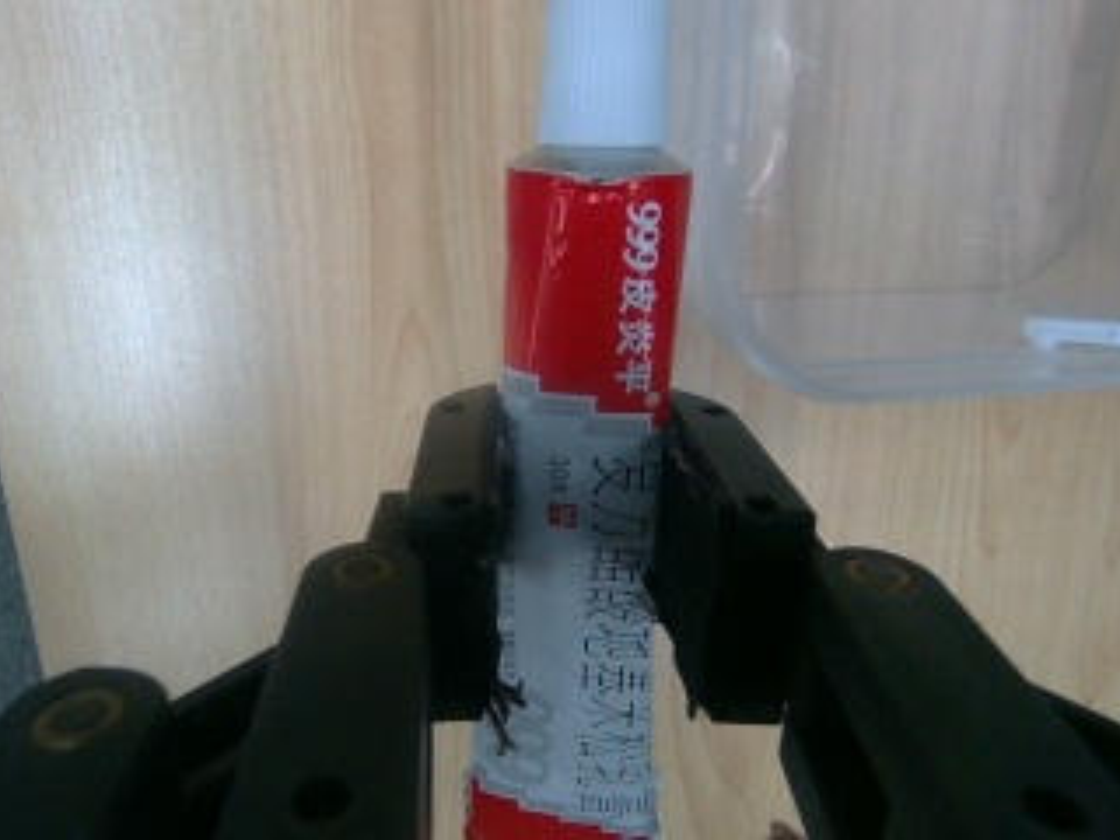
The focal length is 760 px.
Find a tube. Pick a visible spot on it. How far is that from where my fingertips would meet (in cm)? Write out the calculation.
Where the fingertips would meet: at (559, 463), depth ≈ 11.2 cm
Tube: at (596, 187), depth ≈ 8.2 cm
Forward = object depth - fingertip depth = 8.2 - 11.2 = -3.0 cm
Right of the fingertips ≈ 0.2 cm
Down from the fingertips ≈ -3.1 cm
Total distance = sqrt(forward^2 + right^2 + down^2) = sqrt((-3.0)^2 + 0.2^2 + (-3.1)^2) = 4.3 cm
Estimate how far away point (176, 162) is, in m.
0.21
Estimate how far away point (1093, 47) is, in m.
0.25
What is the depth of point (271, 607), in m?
0.26
